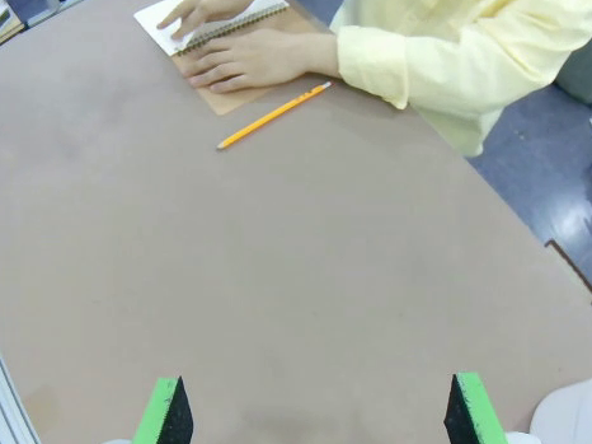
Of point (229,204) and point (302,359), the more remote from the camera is point (229,204).
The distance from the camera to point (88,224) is 19.7 inches.
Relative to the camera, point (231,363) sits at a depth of 17.2 inches.
